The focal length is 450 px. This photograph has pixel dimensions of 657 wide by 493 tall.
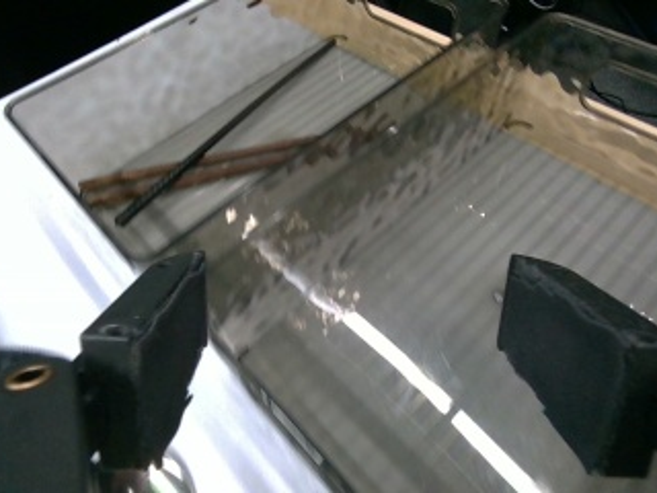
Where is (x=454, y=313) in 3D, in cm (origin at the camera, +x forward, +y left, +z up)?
(23.7, -6.6, -3.5)

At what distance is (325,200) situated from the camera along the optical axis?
203mm

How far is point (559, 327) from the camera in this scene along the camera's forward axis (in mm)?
82

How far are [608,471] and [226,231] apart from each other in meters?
0.157

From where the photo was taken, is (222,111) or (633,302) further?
(222,111)

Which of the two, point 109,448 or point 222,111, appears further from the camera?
point 222,111

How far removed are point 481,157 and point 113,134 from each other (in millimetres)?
248

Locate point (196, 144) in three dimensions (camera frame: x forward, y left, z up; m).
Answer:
(0.322, 0.097, 0.074)

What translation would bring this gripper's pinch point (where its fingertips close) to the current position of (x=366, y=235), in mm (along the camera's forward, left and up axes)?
(148, -18, 13)

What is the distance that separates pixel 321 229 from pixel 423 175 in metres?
0.082

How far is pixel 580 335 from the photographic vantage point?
7.7 centimetres

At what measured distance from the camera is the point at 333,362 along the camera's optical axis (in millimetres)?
226

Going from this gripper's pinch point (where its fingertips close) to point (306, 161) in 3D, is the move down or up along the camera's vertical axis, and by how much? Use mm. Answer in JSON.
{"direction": "up", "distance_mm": 47}

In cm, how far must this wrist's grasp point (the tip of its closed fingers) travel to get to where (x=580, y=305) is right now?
5.2

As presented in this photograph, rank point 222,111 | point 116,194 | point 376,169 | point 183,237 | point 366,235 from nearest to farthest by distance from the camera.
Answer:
point 183,237 → point 376,169 → point 366,235 → point 116,194 → point 222,111

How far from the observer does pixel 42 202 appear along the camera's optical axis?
304 mm

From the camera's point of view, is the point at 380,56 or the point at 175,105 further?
the point at 380,56

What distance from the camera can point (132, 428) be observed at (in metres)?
0.065

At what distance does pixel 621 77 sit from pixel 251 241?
0.225m

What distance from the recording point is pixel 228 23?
0.310m

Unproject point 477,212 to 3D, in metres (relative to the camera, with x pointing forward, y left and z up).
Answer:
(0.273, -0.089, 0.020)

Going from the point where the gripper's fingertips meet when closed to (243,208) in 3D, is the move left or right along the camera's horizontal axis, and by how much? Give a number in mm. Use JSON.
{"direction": "left", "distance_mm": 42}

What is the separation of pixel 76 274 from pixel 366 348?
18.2 cm

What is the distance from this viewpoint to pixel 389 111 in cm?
23.4

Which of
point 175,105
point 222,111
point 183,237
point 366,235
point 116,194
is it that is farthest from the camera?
point 222,111

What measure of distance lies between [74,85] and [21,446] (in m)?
0.271

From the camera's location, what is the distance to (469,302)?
24.0 cm
